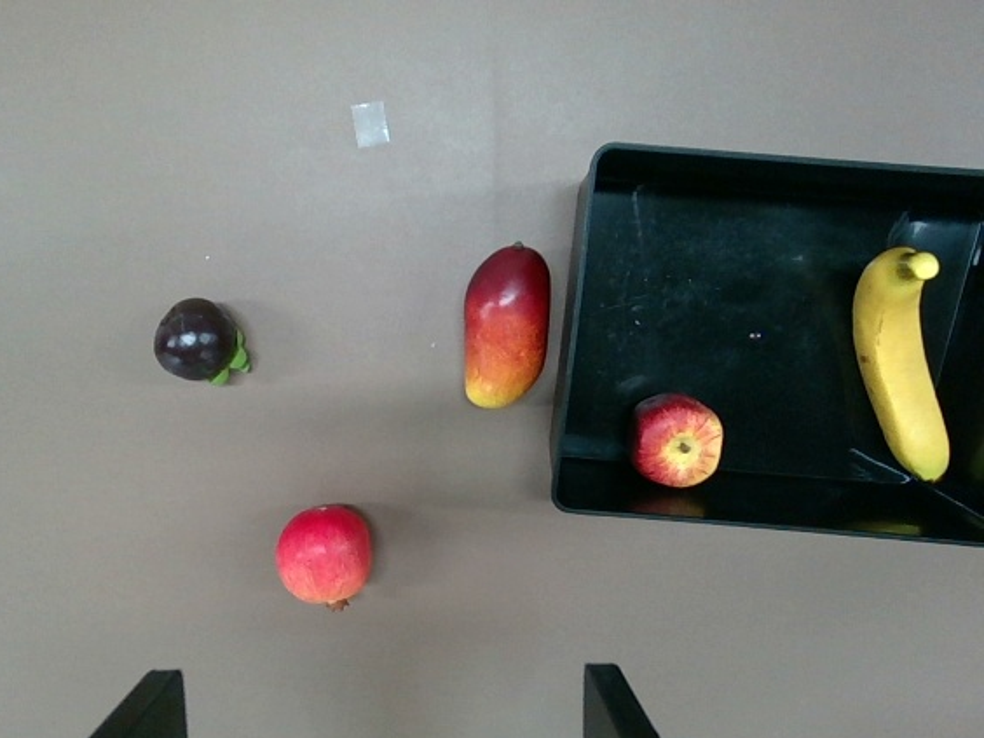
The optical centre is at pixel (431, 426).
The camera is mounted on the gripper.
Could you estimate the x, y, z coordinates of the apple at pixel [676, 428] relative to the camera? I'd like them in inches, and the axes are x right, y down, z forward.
7.0, 0.1, 19.4
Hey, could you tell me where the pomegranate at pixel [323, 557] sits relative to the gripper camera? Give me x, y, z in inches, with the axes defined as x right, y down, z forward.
-3.3, 4.0, 20.8
